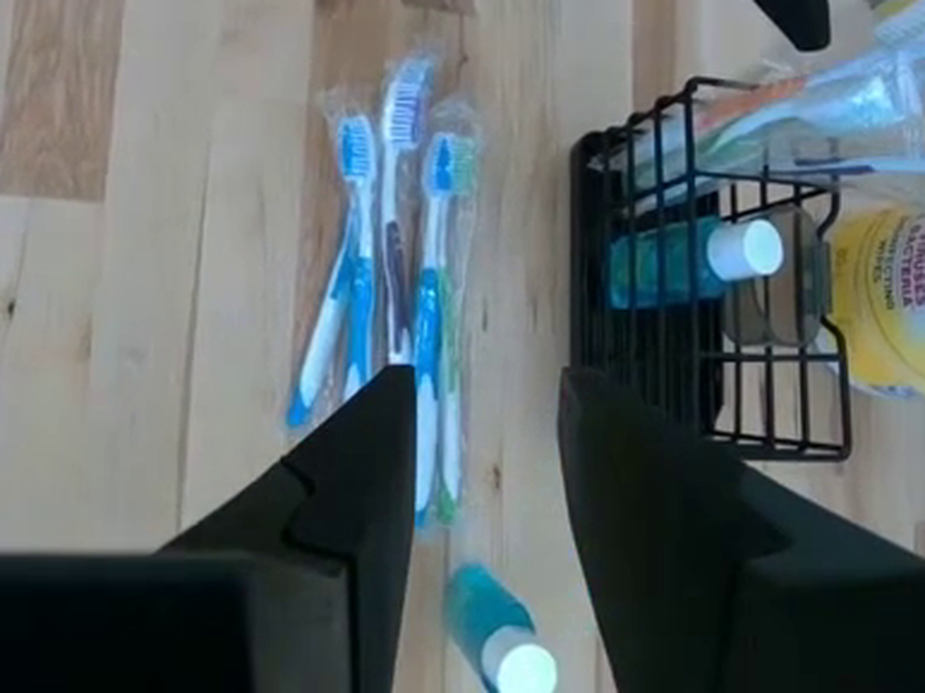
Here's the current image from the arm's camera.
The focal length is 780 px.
Estimate the straight-line distance from the gripper tips to the small bottle near (x=741, y=252). No need to be exact.
=> 234 mm
Say the depth of the toothbrush near (x=358, y=149). No need to be exact.
=> 353 mm
Camera view: the toothbrush near (x=358, y=149) left or right of the gripper?
=> Left
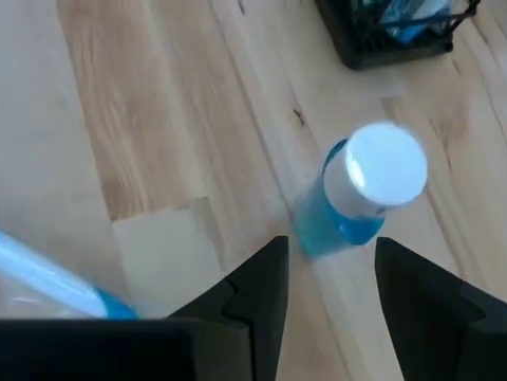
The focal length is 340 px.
Estimate the straight-line distance from the gripper tips to the blue-bristled toothbrush near (x=10, y=258). No need to be exact.
=> 123 mm
Say the depth of the mouthwash bottle near (x=371, y=180). No need to be exact.
=> 84 mm
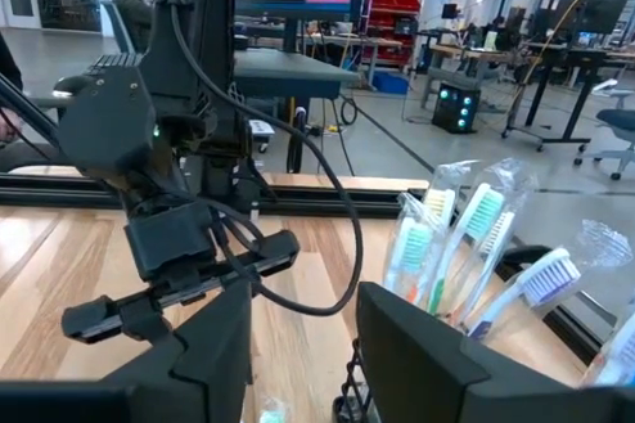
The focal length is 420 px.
Estimate the straight-line distance from the gripper tips to the blue-bristled toothbrush near (x=414, y=237). No need to be exact.
=> 118 mm
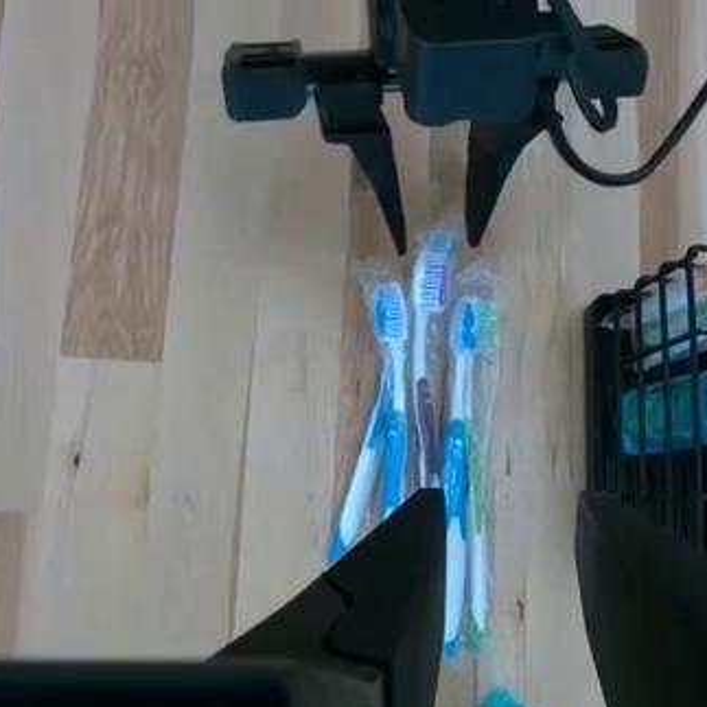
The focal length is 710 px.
Estimate the straight-line distance from the gripper tips to the packaged toothbrush near (x=476, y=318). No need to be exact.
=> 260 mm
